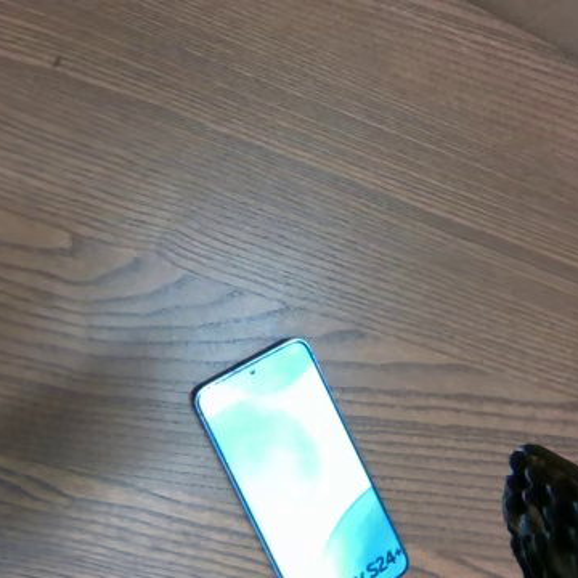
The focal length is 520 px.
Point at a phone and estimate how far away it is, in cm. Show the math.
Position in the image: (267, 410)
Opposite edges: (244, 505), (357, 451)
Apparent span = √((357 - 244)² + (505 - 451)²) = 125 px
True span ≈ 7.3 cm
Depth = focal length × true span / apparent span = 520 × 7.3 / 125 = 30.4 cm
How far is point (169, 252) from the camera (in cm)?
30.2
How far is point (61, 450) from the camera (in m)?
0.277
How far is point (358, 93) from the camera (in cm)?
34.3
